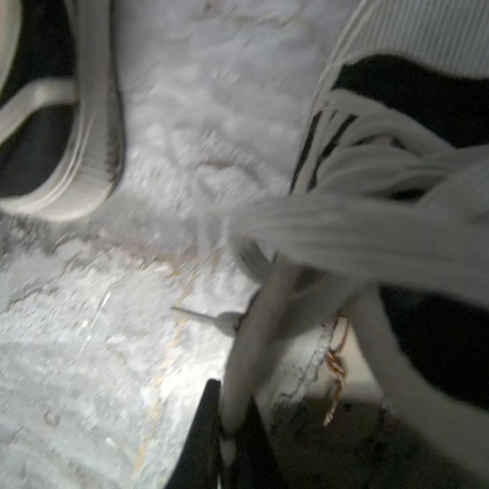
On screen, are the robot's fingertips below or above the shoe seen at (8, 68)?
below
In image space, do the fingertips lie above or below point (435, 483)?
above
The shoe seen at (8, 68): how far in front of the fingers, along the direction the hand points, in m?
approximately 0.058m
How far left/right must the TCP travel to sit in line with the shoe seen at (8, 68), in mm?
left by 85mm
